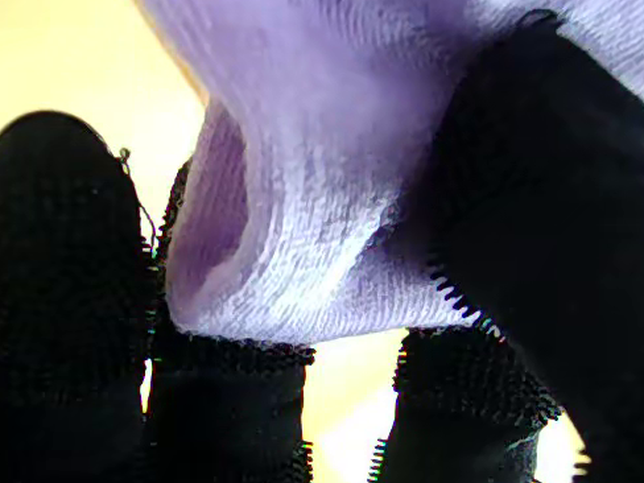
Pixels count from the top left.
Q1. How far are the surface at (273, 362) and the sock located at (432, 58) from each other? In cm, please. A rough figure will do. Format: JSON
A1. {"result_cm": 5}

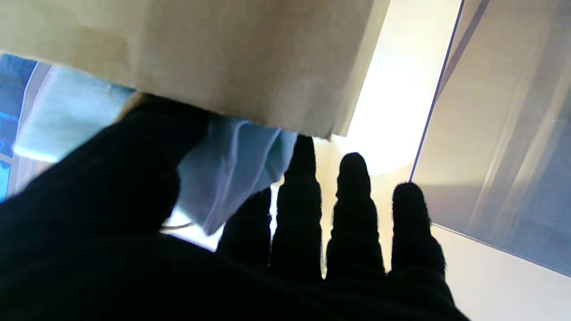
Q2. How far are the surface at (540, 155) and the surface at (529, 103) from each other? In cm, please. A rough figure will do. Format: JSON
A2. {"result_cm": 9}

